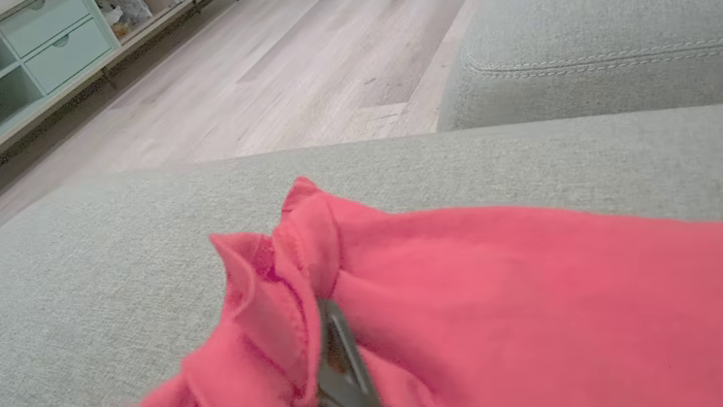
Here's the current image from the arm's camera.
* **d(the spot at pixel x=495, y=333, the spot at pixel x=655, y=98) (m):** 0.307
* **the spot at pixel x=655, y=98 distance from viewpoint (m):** 0.365
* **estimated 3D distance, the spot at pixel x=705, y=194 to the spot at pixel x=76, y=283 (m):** 0.302
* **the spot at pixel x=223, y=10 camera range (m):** 2.744
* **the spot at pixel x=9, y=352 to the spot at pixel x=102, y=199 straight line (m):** 0.175
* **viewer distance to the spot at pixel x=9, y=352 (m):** 0.225
